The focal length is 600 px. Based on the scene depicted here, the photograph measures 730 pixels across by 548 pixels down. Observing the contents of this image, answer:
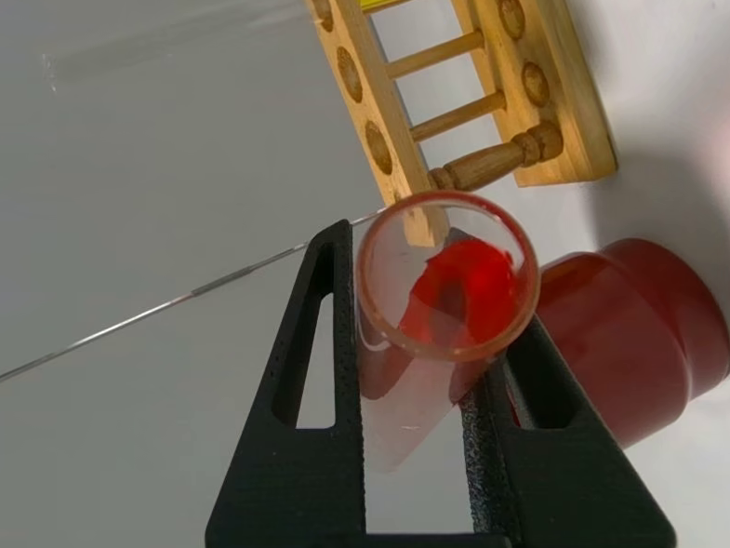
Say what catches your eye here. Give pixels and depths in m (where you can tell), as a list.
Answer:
- tube (447, 275)
- red cup (634, 334): 0.218 m

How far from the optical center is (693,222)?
22.3 centimetres

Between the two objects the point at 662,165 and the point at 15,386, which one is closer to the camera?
the point at 662,165

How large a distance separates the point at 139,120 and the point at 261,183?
0.093m

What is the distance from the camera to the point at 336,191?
442 millimetres

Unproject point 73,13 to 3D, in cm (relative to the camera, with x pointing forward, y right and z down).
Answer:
(38.6, -19.3, -17.2)

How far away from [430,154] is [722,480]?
0.271m

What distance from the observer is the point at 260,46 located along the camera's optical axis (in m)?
0.417

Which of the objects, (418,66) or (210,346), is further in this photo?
(210,346)

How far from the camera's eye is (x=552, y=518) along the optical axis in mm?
70

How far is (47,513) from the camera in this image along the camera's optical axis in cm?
41.8

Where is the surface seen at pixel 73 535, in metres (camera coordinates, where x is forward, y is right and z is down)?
(0.425, -0.209, 0.188)

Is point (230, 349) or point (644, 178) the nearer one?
point (644, 178)

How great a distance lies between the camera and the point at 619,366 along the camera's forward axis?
0.707ft

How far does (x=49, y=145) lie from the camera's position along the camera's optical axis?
0.392 m

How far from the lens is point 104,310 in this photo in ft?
1.354

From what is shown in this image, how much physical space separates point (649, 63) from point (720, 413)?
0.149 meters

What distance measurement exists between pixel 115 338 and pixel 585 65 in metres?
0.342
